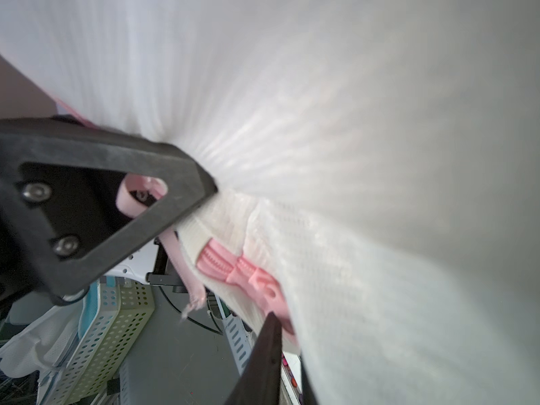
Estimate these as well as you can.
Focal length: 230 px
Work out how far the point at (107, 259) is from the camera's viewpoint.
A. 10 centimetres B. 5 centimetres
A
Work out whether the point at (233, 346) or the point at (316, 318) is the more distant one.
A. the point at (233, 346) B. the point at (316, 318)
A
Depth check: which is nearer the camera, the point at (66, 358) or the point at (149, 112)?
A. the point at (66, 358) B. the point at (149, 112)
B
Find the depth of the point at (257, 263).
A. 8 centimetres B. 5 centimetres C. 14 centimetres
A
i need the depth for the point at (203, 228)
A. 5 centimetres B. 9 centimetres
B
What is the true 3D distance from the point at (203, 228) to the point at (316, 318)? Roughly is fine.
5 centimetres
